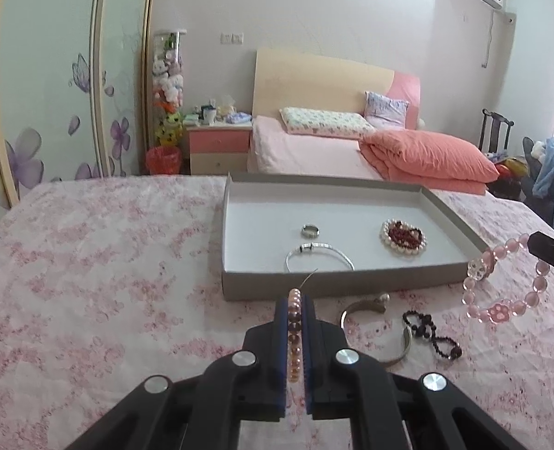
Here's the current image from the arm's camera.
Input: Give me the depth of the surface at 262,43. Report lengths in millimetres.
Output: 1910
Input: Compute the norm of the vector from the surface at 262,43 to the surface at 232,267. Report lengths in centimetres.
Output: 220.5
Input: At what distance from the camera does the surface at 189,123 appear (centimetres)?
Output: 187.5
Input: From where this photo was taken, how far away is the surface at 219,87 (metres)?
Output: 2.061
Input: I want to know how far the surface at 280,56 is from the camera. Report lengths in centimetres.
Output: 193.8
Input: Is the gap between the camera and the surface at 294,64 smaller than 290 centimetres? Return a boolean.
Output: true
